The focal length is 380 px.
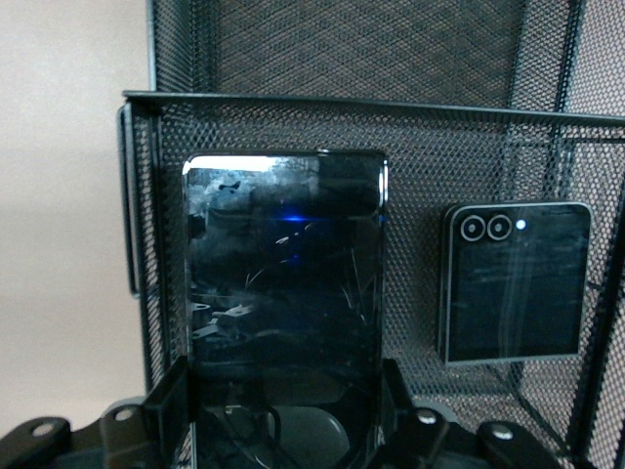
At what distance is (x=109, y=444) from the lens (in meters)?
0.098

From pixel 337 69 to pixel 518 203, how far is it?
17.8 centimetres

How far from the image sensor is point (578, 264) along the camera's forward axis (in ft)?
0.611

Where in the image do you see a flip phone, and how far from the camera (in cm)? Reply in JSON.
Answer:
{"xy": [514, 283], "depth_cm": 18.6}

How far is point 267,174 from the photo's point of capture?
0.436 feet

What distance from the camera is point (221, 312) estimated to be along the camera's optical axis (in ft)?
0.449

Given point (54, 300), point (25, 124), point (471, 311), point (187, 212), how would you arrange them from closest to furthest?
point (187, 212)
point (471, 311)
point (25, 124)
point (54, 300)

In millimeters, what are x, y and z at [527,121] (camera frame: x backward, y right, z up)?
(-174, 99, 53)

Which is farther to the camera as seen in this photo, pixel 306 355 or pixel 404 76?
pixel 404 76

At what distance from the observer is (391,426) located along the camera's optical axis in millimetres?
118

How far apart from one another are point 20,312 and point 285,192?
303mm

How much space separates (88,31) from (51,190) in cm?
12.2

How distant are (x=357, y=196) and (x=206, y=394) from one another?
9.1 cm

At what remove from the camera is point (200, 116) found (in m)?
0.166

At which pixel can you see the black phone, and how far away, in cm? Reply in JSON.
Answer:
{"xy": [283, 322], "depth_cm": 13.8}

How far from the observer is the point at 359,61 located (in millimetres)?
292

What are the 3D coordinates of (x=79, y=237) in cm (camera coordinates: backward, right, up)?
(-30.2, -19.0, -0.2)

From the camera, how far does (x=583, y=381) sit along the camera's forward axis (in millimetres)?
222

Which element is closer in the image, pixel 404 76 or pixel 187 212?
pixel 187 212
